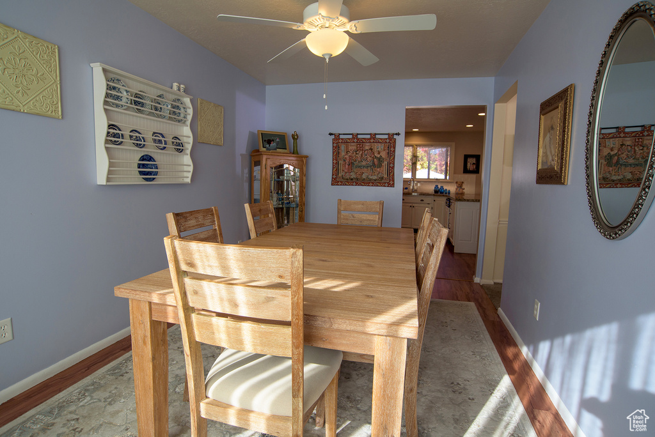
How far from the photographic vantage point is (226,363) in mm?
1222

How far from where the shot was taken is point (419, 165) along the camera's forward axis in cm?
820

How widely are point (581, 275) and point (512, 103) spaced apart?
8.76 ft

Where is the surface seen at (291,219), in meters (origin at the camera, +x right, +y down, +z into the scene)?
(-0.46, 0.01, 4.36)

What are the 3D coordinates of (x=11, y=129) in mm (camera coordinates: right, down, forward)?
(-1629, -461, 1721)

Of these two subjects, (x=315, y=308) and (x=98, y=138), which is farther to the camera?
(x=98, y=138)

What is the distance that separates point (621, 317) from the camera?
4.23 feet

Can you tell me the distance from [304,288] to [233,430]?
87 cm

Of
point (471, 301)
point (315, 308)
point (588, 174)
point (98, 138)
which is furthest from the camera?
point (471, 301)

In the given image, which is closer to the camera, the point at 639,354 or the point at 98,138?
the point at 639,354

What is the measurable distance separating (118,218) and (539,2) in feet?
10.6

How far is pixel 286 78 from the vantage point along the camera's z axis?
13.9ft

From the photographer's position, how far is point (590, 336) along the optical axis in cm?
151

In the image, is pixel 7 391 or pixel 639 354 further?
pixel 7 391

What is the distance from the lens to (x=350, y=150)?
438 centimetres

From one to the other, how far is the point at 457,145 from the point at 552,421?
7.01 meters

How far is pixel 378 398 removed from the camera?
1022mm

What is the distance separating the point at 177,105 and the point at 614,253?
307cm

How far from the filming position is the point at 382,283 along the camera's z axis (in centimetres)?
130

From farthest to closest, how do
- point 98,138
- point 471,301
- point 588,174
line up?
point 471,301 → point 98,138 → point 588,174

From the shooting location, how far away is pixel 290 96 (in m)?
4.53

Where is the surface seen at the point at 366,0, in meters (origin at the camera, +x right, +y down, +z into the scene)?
(0.26, -1.47, 2.25)

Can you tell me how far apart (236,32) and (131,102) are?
1084 millimetres
